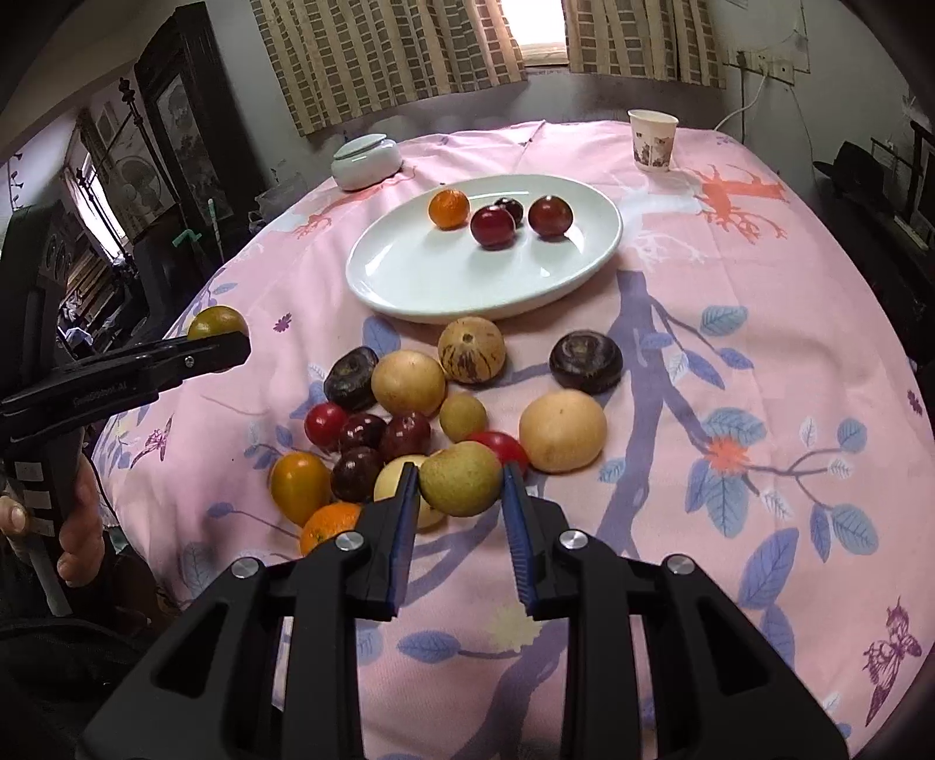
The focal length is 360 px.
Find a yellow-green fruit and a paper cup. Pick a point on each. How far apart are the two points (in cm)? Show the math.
Yellow-green fruit: at (460, 478), depth: about 11.1 cm
Paper cup: at (653, 141), depth: about 35.2 cm
Gap across the image: about 43.7 cm
Depth gap = 35.2 - 11.1 = 24.1 cm
Straight-line distance = sqrt(gap across the image^2 + depth gap^2) = sqrt(43.7^2 + 24.1^2) = 49.9 cm
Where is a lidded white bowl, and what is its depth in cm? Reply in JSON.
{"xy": [367, 161], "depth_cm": 54.6}
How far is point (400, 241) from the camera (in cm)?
36.7
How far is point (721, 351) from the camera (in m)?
0.195
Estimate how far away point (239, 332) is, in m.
0.164
